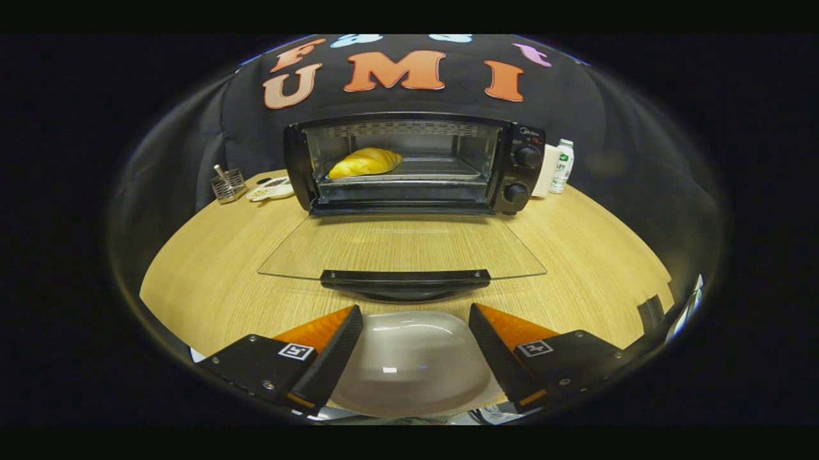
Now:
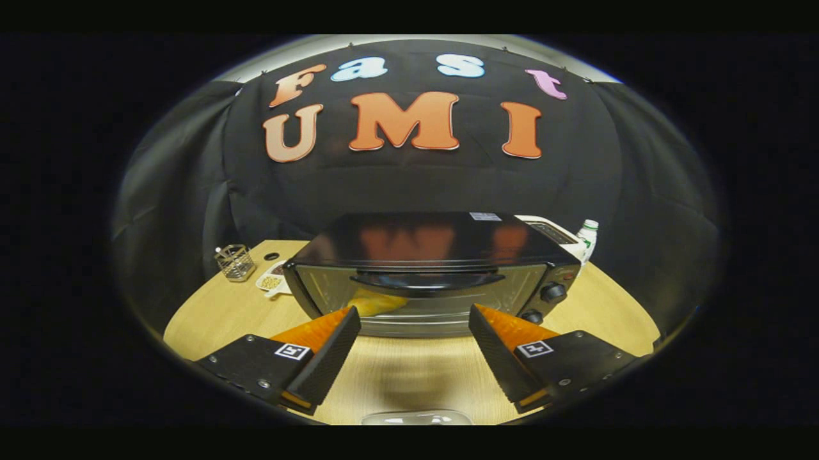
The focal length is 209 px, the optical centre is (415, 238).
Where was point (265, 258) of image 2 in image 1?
[257, 183]
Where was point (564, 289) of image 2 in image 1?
[534, 162]
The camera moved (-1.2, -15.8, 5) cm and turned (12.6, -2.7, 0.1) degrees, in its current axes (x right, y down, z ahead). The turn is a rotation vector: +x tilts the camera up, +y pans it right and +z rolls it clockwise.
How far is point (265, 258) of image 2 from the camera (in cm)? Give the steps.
Same point in image 1: (257, 183)
Lens distortion: too large to triangulate
Depth ≈ 61.8 cm
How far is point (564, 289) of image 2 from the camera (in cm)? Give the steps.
Same point in image 1: (534, 162)
Lens distortion: too large to triangulate
Depth ≈ 23.1 cm
